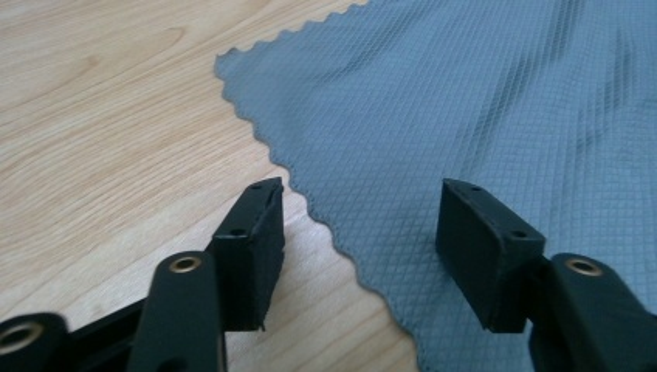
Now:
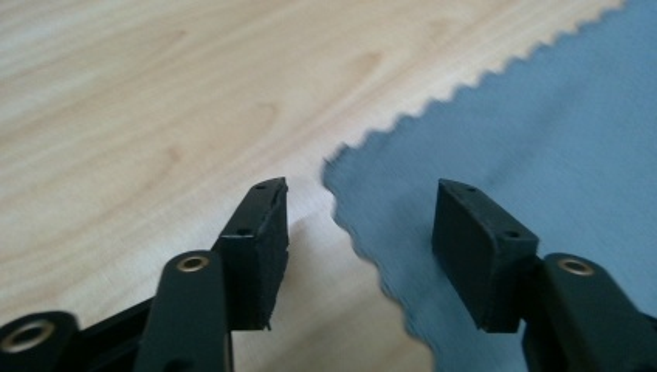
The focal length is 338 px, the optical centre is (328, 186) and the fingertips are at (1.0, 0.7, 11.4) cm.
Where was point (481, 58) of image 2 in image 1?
out of view
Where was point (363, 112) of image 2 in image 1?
[257, 32]
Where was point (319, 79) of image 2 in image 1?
[222, 12]
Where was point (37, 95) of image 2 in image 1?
out of view
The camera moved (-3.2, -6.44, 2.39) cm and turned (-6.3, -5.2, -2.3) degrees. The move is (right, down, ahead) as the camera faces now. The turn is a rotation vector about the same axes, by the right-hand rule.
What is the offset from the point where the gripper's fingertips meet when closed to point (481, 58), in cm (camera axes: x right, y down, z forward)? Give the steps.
Same point in image 1: out of view, so can't triangulate
Estimated depth: about 14.1 cm
Right of the camera = (x - centre x) * depth / focal length = (481 - 328) * 14.1 / 338 = 6.4 cm
Down from the camera = (y - centre y) * depth / focal length = (58 - 186) * 14.1 / 338 = -5.3 cm
Offset = (right, down, depth) - fingertips = (6.4, -5.3, 14.1) - (1.0, 0.7, 11.4) = (5.4, -6.0, 2.7) cm
If I closed now, would that point be between the fingertips? no
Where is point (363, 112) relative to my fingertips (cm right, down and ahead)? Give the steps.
Same point in image 1: (257, 32)
Lens distortion: small
With the camera's turn undone = (257, 32) rotated by (6.3, 5.2, 2.3) degrees = (293, -15)
Disparity in y = -15 - 112 = -127 px
Pixels from centre = -15 - 186 = -201 px
Depth = (focal length * move down - pixels from centre * move ahead) / disparity = (338 * (-6.44) - (-201) * 2.39) / (-127) = (-2176.72 - (-480.39)) / (-127) = -1696.33 / (-127) = 13.4 cm
Right of the camera = (x - centre x) * depth / focal length = (363 - 328) * 13.4 / 338 = 1.4 cm
Down from the camera = (y - centre y) * depth / focal length = (112 - 186) * 13.4 / 338 = -2.9 cm
Offset = (right, down, depth) - fingertips = (1.4, -2.9, 13.4) - (1.0, 0.7, 11.4) = (0.4, -3.6, 2.0) cm
If I closed now, would that point be between the fingertips? no
